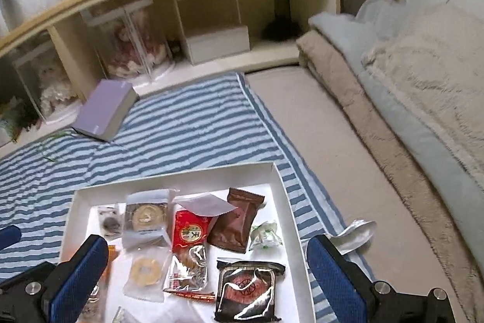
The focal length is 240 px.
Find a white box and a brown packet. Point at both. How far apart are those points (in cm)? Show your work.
White box: at (293, 223), depth ≈ 27.0 cm
Brown packet: at (238, 220), depth ≈ 31.6 cm
Gap across the image ≈ 6.1 cm
Depth gap = 31.6 - 27.0 = 4.6 cm
Total distance = √(gap across the image² + depth gap²) = √(6.1² + 4.6²) = 7.6 cm
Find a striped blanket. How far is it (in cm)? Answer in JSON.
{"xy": [196, 130], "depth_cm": 45.0}
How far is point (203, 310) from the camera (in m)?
0.254
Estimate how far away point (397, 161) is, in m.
0.318
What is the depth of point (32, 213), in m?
0.377
